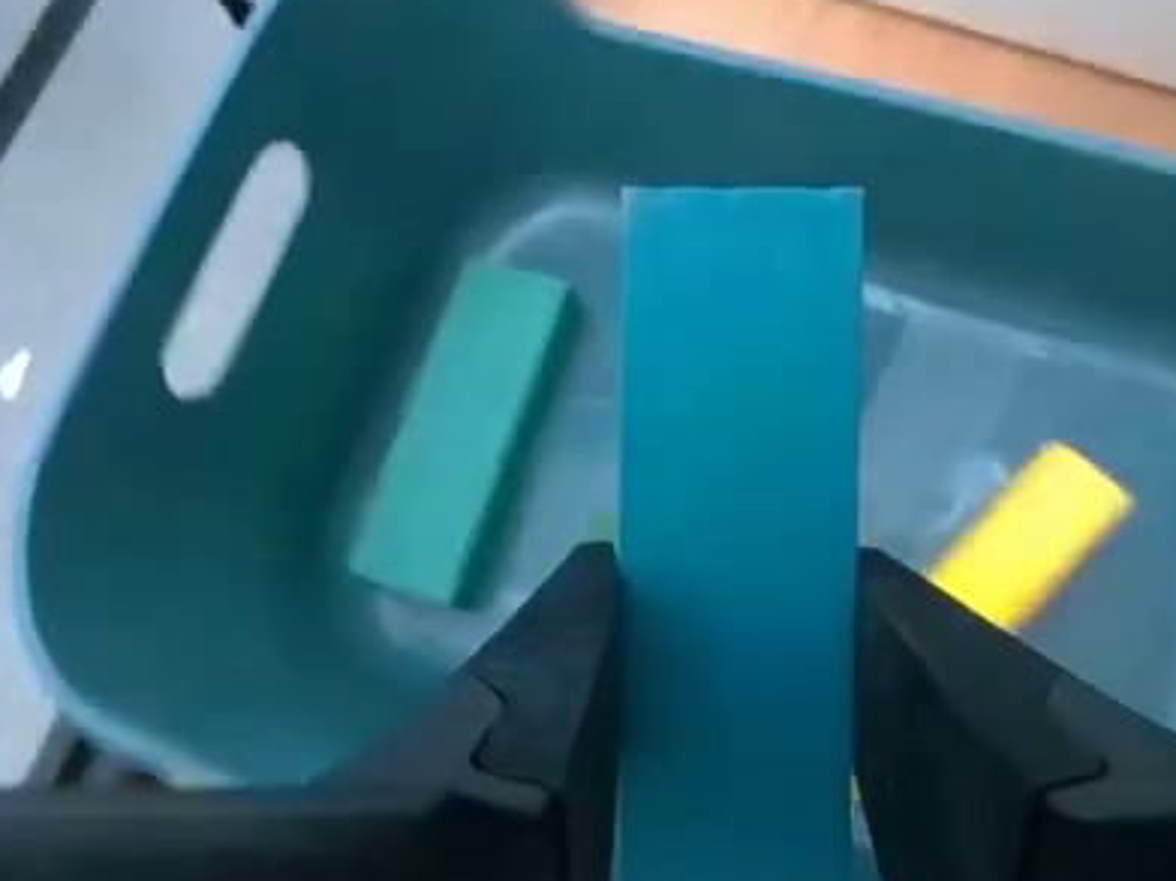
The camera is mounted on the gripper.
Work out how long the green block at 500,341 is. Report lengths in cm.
7.1 cm

